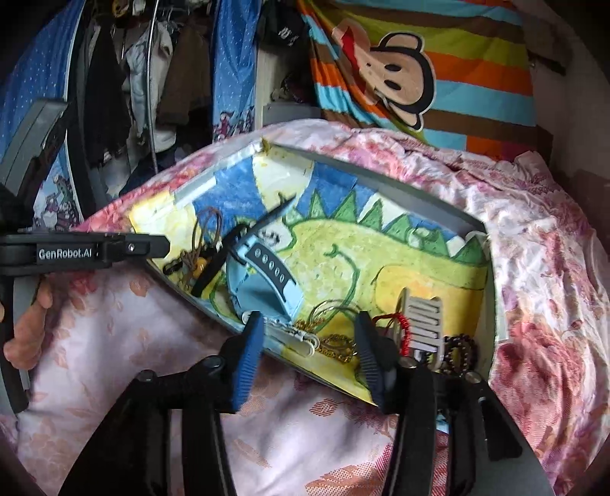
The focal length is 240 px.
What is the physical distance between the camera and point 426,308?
0.445ft

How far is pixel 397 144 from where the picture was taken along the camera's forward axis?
91.3cm

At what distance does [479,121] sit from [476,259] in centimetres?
139.8

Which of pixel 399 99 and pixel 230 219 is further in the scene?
pixel 399 99

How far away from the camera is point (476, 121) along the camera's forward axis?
954 mm

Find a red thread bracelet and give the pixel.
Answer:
(403, 324)

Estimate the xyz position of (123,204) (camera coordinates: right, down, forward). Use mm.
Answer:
(-317, -92, 306)

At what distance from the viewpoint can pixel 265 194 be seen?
11.57 inches

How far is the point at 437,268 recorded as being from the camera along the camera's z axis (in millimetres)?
220

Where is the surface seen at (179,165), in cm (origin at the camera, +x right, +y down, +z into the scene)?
(-27.0, -19.6, 41.9)

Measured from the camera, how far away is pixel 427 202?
26.9cm

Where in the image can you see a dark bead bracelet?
[459, 349]

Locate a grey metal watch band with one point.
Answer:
[423,324]

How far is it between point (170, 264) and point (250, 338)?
0.478 feet

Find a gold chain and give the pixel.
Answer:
(337, 345)

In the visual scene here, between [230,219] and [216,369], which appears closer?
[216,369]

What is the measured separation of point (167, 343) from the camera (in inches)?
5.92

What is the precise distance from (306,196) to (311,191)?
0.014 meters

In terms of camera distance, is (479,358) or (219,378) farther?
(479,358)

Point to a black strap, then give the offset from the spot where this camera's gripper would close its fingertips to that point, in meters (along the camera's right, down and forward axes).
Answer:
[217,263], offset (-0.076, -0.032, 0.059)

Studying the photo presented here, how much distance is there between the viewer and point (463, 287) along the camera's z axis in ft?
0.655

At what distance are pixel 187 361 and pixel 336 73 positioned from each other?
1.357 meters

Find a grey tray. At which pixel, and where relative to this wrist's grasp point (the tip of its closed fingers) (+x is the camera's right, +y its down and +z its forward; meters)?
(419, 198), offset (0.146, -0.113, 0.144)
